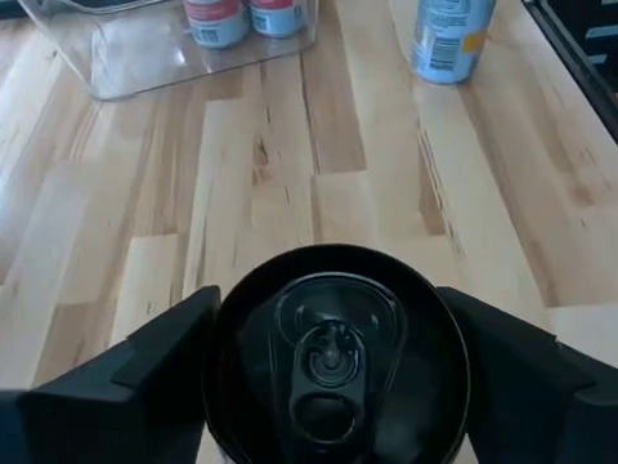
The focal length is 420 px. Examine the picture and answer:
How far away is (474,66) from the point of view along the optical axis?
35.3 cm

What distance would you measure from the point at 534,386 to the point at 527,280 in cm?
21.1

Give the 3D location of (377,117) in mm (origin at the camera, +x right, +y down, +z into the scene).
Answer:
(57, -94, 347)

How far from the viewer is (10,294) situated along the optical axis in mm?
279

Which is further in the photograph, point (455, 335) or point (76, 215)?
point (76, 215)

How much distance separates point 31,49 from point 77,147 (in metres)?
0.197

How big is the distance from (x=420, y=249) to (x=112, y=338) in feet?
0.669

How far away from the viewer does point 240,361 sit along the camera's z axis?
86mm

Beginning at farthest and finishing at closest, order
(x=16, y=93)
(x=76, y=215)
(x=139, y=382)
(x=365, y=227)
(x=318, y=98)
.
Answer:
1. (x=16, y=93)
2. (x=318, y=98)
3. (x=76, y=215)
4. (x=365, y=227)
5. (x=139, y=382)

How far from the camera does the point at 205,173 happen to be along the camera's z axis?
32.8 centimetres

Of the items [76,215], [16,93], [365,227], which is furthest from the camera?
[16,93]

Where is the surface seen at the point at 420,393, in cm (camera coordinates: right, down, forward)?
(2.2, 3.1, 8.1)

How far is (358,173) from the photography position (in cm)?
31.5

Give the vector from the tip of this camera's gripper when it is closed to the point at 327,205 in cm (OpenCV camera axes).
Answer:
(0.6, -3.9, 19.1)

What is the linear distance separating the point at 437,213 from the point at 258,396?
23.4 centimetres

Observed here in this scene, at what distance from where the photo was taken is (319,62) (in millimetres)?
395

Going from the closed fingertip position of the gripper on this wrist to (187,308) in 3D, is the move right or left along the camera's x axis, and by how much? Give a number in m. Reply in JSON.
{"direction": "left", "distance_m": 0.033}

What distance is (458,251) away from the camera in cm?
27.1

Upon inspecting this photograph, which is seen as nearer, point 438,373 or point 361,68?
point 438,373

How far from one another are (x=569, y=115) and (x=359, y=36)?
0.202 metres

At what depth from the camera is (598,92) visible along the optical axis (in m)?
0.342

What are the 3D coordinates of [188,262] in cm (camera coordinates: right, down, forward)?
(-8.2, 2.1, 28.2)

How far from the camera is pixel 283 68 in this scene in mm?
395

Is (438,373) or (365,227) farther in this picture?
(365,227)

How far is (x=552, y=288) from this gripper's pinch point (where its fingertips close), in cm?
20.1

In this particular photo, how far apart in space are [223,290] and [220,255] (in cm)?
2.7

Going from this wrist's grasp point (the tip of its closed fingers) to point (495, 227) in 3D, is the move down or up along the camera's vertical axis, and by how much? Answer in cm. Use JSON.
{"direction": "up", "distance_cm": 2.3}
